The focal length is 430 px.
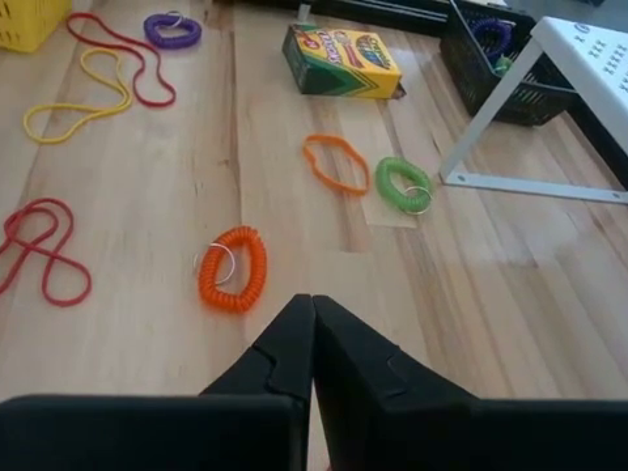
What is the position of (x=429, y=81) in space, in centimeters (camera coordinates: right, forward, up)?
(12.4, 46.9, 16.6)

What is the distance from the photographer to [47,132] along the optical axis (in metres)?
0.282

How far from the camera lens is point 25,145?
0.886 feet

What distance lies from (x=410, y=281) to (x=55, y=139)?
10.36 inches

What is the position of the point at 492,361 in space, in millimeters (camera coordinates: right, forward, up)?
(112, 277, -80)

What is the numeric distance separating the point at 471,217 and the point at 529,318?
0.089 meters

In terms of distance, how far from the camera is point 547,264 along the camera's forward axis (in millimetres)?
346

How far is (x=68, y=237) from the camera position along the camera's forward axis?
0.791 feet

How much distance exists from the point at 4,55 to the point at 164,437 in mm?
397

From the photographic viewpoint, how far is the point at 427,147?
396mm

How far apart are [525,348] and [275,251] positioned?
17.6 cm

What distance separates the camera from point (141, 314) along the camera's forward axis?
0.227m

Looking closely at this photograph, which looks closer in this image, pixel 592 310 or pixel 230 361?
pixel 230 361

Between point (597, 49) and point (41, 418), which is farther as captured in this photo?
point (597, 49)

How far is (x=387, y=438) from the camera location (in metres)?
0.054

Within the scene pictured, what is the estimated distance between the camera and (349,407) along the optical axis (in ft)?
0.232

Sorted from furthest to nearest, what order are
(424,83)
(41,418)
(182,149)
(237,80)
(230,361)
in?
1. (424,83)
2. (237,80)
3. (182,149)
4. (230,361)
5. (41,418)

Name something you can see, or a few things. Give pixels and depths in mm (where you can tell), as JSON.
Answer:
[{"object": "purple coil", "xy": [173, 30], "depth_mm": 392}, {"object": "orange band", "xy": [335, 162]}]
